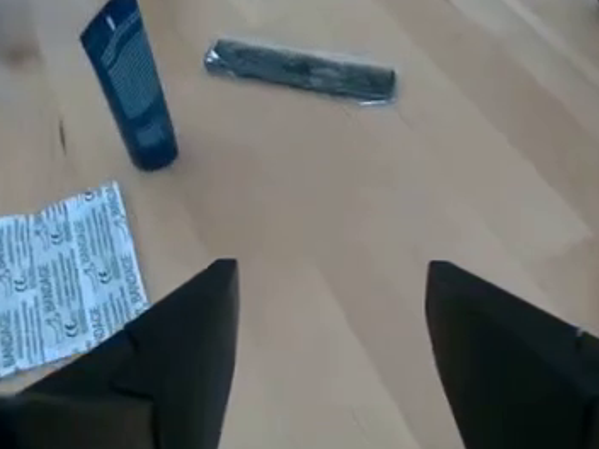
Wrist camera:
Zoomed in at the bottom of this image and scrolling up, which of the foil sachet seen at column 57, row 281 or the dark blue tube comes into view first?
the foil sachet

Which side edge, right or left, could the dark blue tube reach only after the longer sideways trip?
right

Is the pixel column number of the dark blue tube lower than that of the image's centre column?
yes

